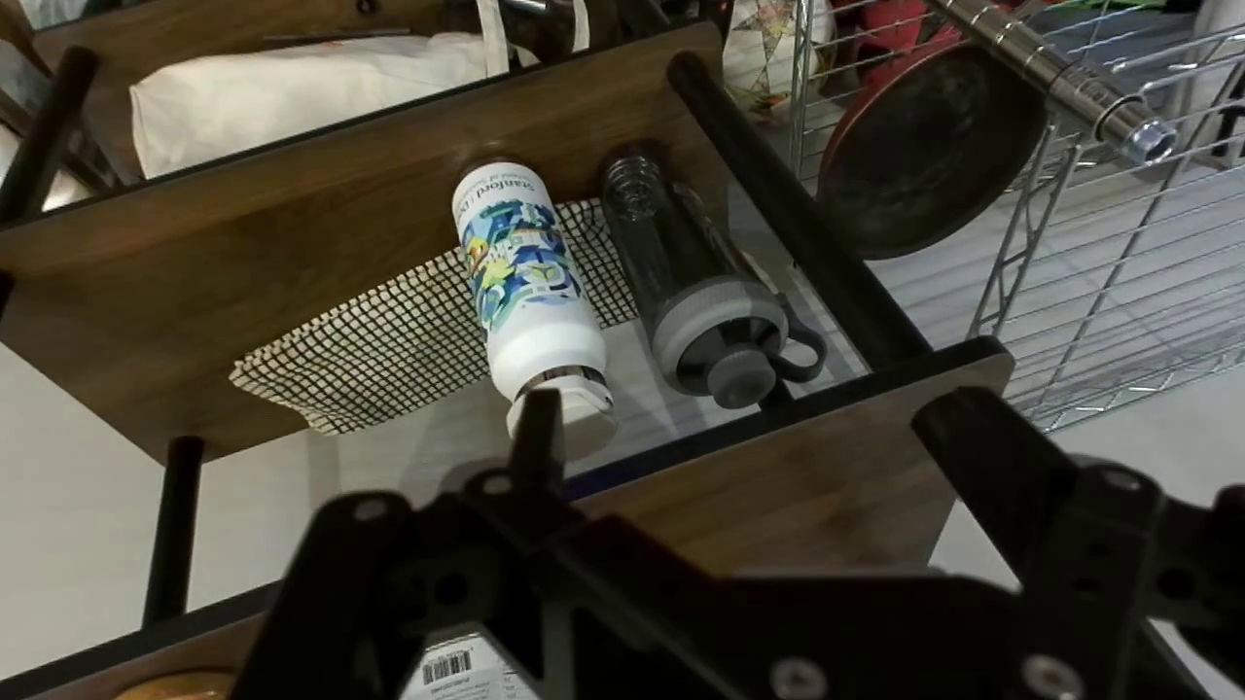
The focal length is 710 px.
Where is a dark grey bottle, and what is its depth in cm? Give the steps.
Pixel: (671, 262)
Edges: (645, 331), (737, 250)
Apparent size = sqrt((737 - 645)**2 + (331 - 250)**2) = 123 px
Real size ~ 8.7 cm
Distance from the camera = focal length * real size / apparent size = 710 * 8.7 / 123 = 50.2 cm
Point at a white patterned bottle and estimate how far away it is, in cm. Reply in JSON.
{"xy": [531, 278], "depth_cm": 46.8}
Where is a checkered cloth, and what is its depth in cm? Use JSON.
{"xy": [388, 354], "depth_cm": 67.0}
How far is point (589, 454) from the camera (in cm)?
44.3
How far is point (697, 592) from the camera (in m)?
0.08
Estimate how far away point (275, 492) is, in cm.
79.5
